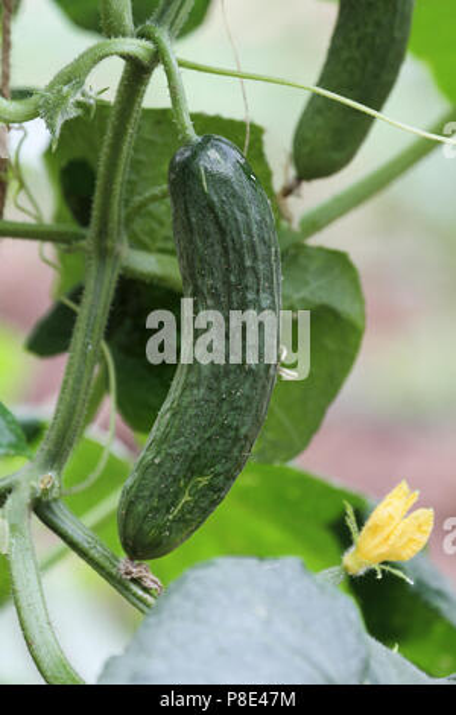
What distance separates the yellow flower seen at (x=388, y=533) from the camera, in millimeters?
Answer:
Estimated at 592 millimeters.
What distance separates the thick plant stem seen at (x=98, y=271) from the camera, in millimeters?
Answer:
Estimated at 674 millimeters.
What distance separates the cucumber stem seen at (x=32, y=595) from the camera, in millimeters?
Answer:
Estimated at 590 millimeters.
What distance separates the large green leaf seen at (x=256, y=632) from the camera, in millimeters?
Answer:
Estimated at 509 millimeters.
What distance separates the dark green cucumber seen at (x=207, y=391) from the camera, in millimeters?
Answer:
Estimated at 588 millimeters.
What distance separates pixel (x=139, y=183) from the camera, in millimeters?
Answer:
Estimated at 748 millimeters.
